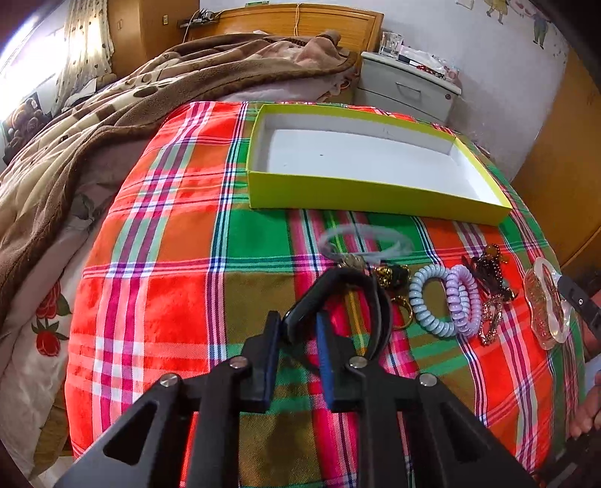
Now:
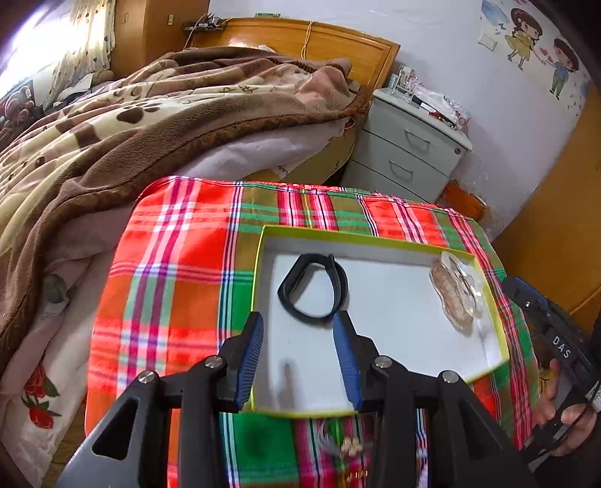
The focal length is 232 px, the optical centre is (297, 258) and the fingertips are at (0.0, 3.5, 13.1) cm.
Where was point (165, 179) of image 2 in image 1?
[186, 106]
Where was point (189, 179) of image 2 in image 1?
[206, 102]
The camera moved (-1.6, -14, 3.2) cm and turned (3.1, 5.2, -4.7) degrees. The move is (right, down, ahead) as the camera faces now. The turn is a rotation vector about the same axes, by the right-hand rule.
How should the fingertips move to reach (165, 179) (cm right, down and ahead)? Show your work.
Match in image 1: (186, 106)
Lens distortion: too large to triangulate
Depth ~ 23.5 cm
Right of the camera ~ -15.9 cm
Down from the camera ~ -9.4 cm
From the fingertips = (right, down, depth) - fingertips = (-15.9, -9.4, 23.5) - (0.0, 3.5, 13.1) = (-15.9, -12.9, 10.4) cm
Between the fingers? no
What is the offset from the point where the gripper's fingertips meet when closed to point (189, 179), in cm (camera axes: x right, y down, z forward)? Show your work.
Match in image 1: (206, 102)
Lens distortion: too large to triangulate
Depth ~ 24.1 cm
Right of the camera ~ -12.7 cm
Down from the camera ~ -9.2 cm
From the fingertips = (right, down, depth) - fingertips = (-12.7, -9.2, 24.1) - (0.0, 3.5, 13.1) = (-12.7, -12.7, 11.0) cm
Between the fingers? no
